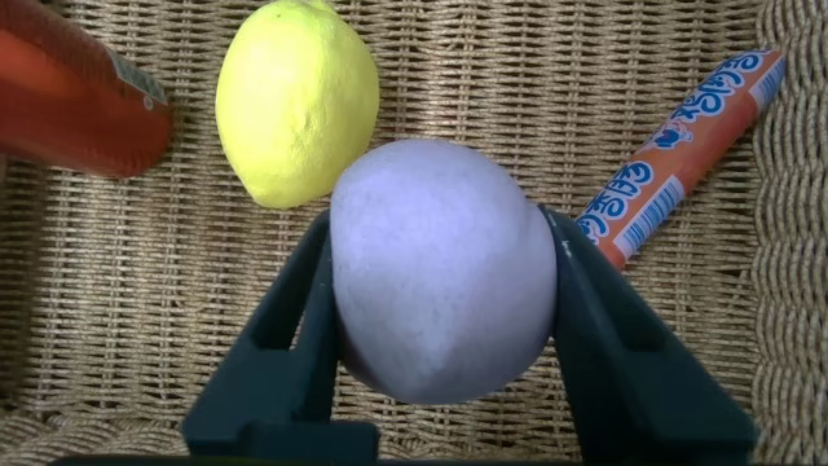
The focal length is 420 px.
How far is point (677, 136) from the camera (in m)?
0.18
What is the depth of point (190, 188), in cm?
21.5
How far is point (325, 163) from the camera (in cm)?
17.0
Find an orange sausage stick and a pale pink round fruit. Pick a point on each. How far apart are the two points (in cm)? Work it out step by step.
Orange sausage stick: pixel (679, 154), depth ~ 18.3 cm
Pale pink round fruit: pixel (440, 285), depth ~ 9.1 cm
Difference in the image plane ~ 12.1 cm
Depth difference = 18.3 - 9.1 = 9.2 cm
Distance = sqrt(difference in the image plane**2 + depth difference**2) = sqrt(12.1**2 + 9.2**2) = 15.2 cm
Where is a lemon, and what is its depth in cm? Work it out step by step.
Pixel: (296, 105)
Edges: (215, 104), (378, 104)
Span in pixels = 378 - 215 = 163 px
True span ~ 6.5 cm
Distance from the camera = focal length * true span / span in pixels = 420 * 6.5 / 163 = 16.7 cm
